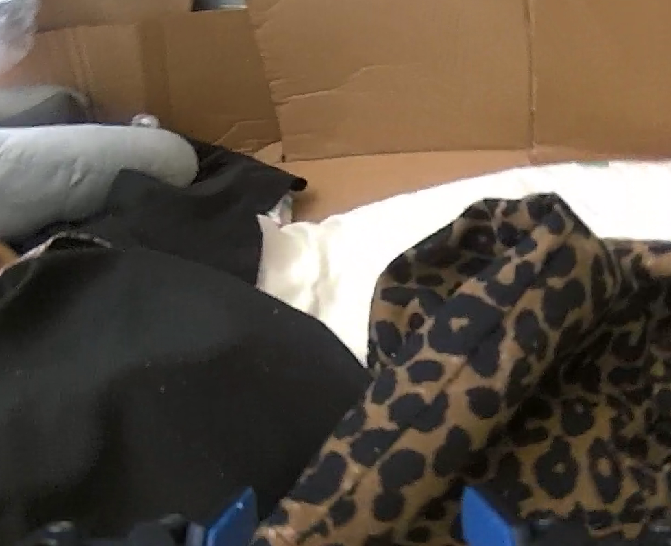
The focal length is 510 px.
* **Euclidean the surface at (x=168, y=237)–the surface at (x=486, y=62):** 41 cm
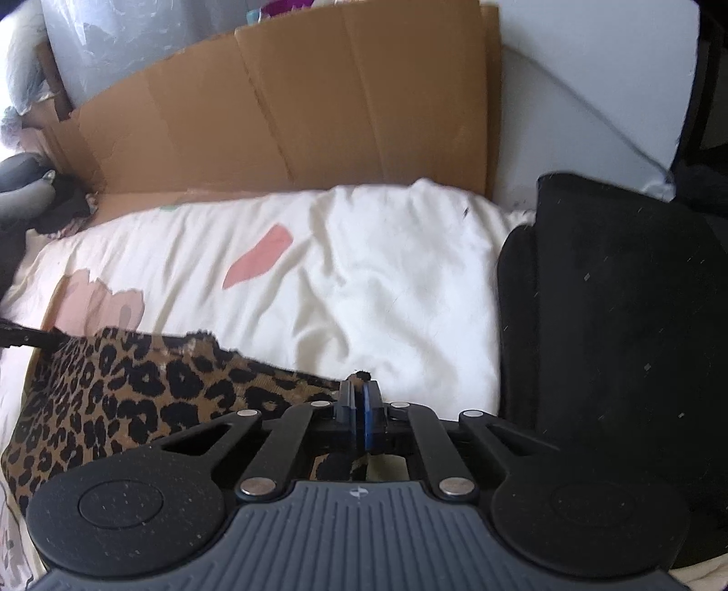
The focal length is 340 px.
* **Euclidean the surface at (x=532, y=459)–the surface at (x=413, y=41):** 27 cm
